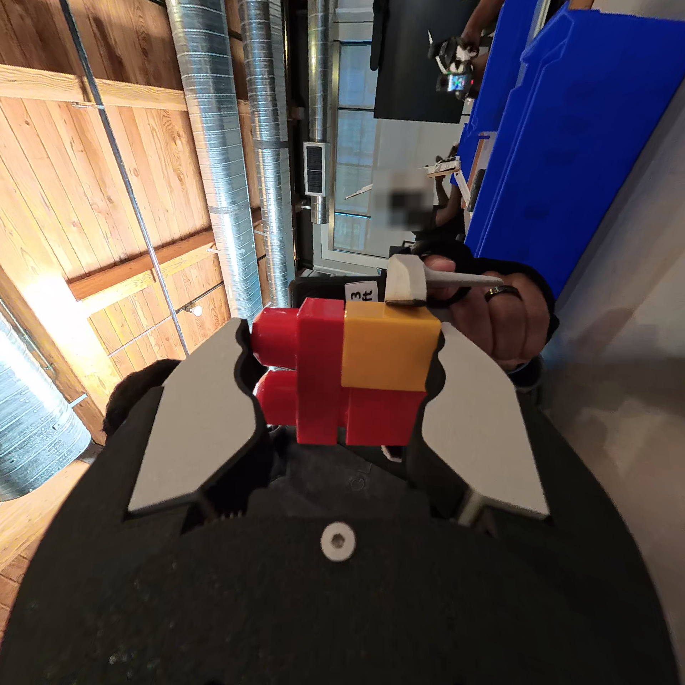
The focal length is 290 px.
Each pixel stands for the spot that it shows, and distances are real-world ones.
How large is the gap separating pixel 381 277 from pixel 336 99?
5558 mm

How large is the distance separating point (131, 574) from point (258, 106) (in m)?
3.77

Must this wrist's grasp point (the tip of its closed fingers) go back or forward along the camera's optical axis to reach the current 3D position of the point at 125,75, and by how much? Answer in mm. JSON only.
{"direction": "forward", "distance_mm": 2132}

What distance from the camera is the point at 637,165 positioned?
0.832 feet

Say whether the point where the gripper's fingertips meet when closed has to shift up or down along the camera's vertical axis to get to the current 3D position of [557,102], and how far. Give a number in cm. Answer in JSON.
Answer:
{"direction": "up", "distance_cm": 19.3}

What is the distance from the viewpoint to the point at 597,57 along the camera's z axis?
0.23m

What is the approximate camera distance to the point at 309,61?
363.9cm

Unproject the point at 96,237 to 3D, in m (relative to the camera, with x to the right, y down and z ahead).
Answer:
(-2.014, -0.864, 2.356)

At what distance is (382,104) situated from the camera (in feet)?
10.56

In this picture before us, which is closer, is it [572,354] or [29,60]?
[572,354]

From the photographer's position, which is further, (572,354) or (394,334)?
(572,354)

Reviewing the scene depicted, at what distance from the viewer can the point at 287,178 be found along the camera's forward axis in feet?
11.21

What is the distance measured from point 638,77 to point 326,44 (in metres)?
4.81

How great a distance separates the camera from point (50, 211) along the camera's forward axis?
2025mm

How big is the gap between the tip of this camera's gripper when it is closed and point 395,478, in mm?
370

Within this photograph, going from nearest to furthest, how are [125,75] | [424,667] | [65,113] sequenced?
[424,667]
[65,113]
[125,75]

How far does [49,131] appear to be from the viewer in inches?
75.98

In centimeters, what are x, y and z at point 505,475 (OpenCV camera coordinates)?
(3.6, 3.0, 6.4)

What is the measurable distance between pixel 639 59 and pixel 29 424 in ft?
7.50

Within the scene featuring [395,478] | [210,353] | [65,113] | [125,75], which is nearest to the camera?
[210,353]

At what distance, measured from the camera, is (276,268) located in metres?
3.88

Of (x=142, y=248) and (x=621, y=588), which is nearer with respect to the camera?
(x=621, y=588)

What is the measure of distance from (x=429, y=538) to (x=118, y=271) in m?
3.19

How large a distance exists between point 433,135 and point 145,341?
462.9 centimetres

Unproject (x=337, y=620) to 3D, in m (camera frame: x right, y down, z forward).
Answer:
(-0.001, 0.040, 0.041)

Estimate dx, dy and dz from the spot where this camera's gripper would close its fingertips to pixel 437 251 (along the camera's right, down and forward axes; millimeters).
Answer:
(57, -44, 27)

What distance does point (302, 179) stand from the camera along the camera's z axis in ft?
15.47
